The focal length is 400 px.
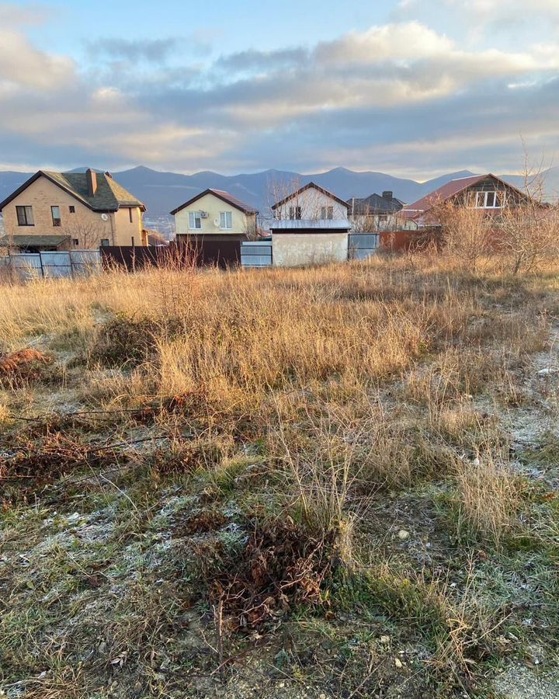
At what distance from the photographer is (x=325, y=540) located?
6.18 ft

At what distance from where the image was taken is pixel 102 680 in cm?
142

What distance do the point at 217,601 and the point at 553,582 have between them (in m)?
1.47

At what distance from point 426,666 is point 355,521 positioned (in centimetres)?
75

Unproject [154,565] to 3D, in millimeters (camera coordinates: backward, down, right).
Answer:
(-1932, 1056, -609)

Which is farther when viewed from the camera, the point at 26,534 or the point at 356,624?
the point at 26,534

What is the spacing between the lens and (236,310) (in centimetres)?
605

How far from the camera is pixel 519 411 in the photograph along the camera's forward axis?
11.1 ft

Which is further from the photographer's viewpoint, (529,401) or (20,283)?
(20,283)

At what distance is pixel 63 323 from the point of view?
659 centimetres

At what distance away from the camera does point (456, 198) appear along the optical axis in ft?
80.7

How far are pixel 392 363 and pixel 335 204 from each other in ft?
114

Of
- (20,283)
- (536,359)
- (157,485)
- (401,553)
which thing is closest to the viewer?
(401,553)

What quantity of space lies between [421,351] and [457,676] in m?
3.96

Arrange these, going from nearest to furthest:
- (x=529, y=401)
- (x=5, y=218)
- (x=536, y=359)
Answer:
(x=529, y=401) → (x=536, y=359) → (x=5, y=218)

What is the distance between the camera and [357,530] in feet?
6.88

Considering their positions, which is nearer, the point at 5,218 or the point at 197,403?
the point at 197,403

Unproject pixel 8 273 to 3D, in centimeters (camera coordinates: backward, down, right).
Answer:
(-1302, -249, -894)

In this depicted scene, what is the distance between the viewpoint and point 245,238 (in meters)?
35.7

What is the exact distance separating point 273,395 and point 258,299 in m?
3.40

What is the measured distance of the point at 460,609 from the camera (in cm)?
159

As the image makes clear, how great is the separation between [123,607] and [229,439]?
55.3 inches

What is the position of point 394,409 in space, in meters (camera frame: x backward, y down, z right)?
(-3.45, 0.53, 1.01)
